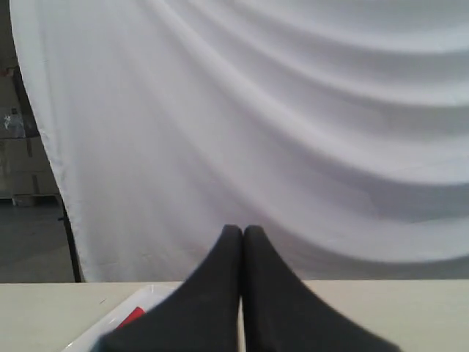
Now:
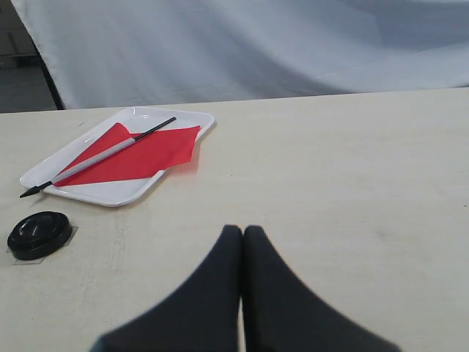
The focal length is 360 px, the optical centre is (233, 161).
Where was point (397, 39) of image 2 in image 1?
[389, 211]
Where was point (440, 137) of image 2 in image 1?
[434, 336]
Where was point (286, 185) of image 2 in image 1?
out of view
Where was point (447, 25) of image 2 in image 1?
[432, 201]
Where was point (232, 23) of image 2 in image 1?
[241, 194]
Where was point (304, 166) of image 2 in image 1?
out of view
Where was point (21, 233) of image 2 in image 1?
out of view
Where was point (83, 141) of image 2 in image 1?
[104, 324]
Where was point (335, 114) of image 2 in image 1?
[337, 302]
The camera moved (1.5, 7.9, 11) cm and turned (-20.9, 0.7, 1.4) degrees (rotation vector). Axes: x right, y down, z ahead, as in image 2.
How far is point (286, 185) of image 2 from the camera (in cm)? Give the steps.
Same point in image 1: out of view, so can't triangulate
Depth ≈ 46.0 cm
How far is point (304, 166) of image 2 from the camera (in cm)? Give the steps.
Same point in image 1: out of view, so can't triangulate
Depth ≈ 49.2 cm
